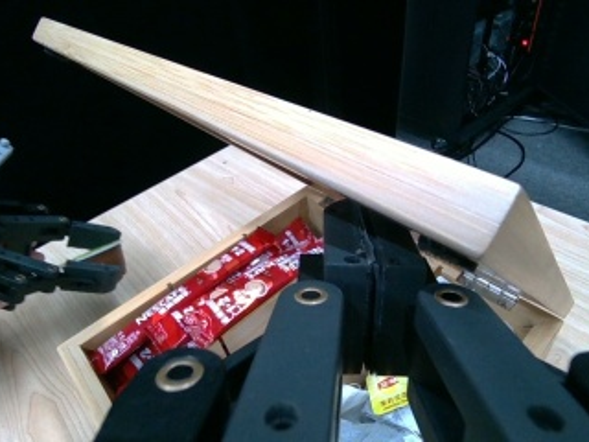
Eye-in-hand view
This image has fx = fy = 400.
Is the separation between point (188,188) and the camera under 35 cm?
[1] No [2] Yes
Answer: 1
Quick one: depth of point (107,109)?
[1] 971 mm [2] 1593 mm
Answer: 1
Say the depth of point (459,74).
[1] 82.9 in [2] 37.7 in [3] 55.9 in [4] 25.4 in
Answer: 3
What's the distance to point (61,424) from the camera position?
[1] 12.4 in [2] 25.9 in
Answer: 1
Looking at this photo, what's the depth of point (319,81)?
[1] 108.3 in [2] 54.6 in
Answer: 2
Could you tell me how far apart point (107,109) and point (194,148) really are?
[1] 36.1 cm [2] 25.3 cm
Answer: 2
